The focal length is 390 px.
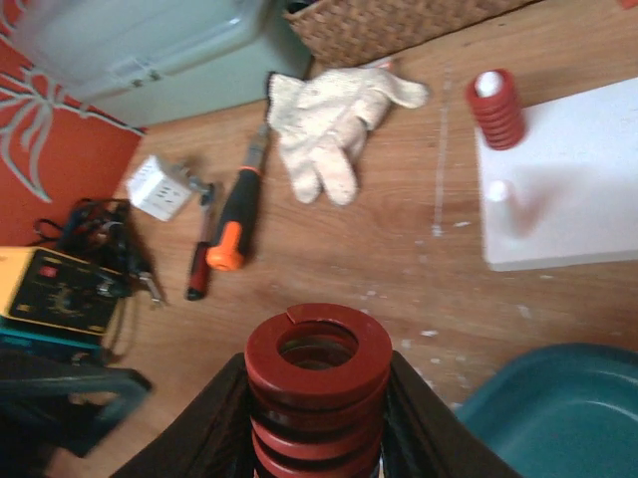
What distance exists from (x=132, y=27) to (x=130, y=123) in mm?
280

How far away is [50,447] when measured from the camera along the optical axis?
195 mm

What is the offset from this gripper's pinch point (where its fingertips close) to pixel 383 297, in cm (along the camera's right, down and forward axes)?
(5.2, 1.4, 20.5)

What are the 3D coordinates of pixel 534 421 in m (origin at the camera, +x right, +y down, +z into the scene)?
(0.121, 0.102, 0.211)

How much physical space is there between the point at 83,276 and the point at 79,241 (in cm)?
17.6

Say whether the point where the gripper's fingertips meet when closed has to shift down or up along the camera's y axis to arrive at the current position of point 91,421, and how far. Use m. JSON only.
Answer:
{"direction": "down", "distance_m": 0.058}

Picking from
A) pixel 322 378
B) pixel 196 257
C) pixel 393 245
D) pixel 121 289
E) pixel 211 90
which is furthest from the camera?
pixel 211 90

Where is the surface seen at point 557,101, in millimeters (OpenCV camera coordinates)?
(171, -96, 270)

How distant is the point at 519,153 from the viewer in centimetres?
27.1

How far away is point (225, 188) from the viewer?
47.9cm

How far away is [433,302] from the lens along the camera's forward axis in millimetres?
277

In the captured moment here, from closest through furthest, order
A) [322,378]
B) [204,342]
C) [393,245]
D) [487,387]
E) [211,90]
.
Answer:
[322,378], [487,387], [393,245], [204,342], [211,90]

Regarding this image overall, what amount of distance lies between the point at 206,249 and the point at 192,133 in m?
0.234

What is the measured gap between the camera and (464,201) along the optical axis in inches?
11.67

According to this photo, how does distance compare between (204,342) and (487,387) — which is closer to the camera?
(487,387)

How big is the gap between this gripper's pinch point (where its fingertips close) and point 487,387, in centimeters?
12.1

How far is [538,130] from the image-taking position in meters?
0.270

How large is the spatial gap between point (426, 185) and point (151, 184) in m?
0.334

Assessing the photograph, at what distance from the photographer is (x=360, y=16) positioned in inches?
14.46

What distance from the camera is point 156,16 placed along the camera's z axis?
407mm

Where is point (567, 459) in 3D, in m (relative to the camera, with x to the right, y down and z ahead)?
(0.131, 0.116, 0.200)

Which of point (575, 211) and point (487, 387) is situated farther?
point (575, 211)

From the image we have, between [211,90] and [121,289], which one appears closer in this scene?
[121,289]

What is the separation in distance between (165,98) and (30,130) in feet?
0.776

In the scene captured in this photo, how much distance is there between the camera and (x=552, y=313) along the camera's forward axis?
234 mm

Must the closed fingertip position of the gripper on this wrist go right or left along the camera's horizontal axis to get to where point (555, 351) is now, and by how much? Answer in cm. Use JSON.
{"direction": "right", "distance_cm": 10.6}

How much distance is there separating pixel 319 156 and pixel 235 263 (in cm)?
13.1
